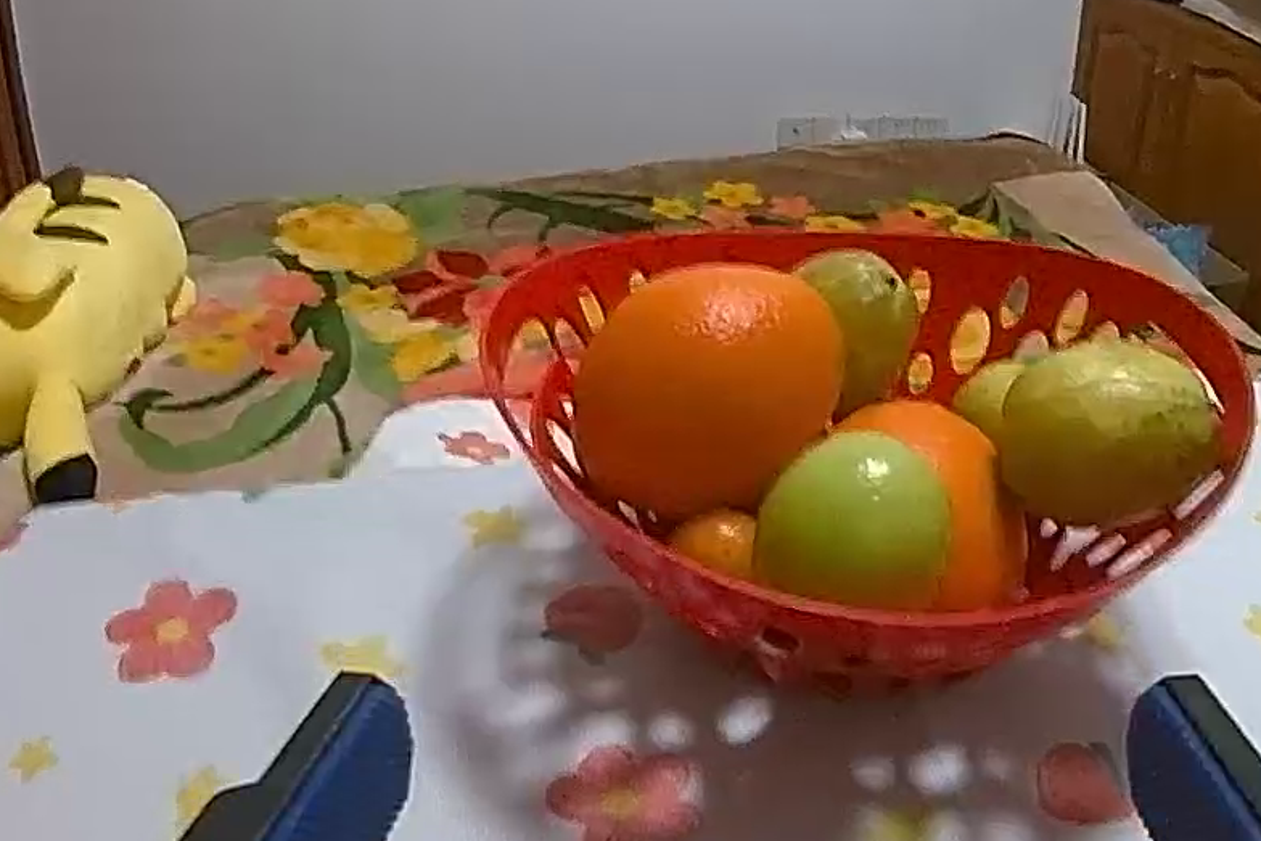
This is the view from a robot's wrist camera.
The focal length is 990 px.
Input: If the aim is to nudge the yellow-green fruit @ (1105, 423) so it ends up further from the green round fruit @ (856, 516), should the gripper contact the yellow-green fruit @ (1105, 423) on its right or left side from the camera's perspective?
Output: left
Input: With only leftward moves allowed in the camera's view, which of the green round fruit @ (856, 516) or the yellow-green fruit @ (1105, 423) should be moved to close the gap between them?
Output: the yellow-green fruit
